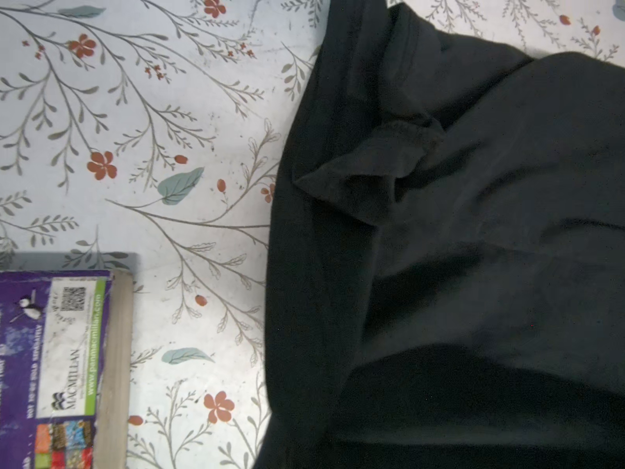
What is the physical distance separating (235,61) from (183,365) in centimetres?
19.3

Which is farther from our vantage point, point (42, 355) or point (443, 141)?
point (443, 141)

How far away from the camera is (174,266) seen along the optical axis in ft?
0.542

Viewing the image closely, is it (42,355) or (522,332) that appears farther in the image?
(522,332)

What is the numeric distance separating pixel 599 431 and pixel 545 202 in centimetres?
15.4

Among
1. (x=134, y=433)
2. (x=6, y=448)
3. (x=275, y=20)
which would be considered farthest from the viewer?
(x=275, y=20)

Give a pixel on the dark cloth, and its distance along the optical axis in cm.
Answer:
[469,284], 18.9 cm

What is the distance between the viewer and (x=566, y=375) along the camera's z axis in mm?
202

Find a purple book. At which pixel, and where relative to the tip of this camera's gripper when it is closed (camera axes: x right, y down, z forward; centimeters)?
(24,366), offset (-14.4, 1.4, 3.5)

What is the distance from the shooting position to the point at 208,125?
17.4cm

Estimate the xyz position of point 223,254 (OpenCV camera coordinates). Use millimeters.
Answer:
(-59, 12, 170)

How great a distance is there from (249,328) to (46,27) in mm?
227

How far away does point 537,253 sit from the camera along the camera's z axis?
203mm

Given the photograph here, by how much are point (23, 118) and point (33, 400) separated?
0.517 ft

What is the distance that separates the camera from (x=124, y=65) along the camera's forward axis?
0.550 feet

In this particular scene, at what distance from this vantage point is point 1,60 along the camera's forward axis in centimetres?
15.7

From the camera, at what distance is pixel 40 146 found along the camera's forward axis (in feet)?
0.516

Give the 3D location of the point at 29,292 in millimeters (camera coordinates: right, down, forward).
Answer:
(-154, 30, 134)

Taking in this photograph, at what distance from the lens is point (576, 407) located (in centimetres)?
19.8
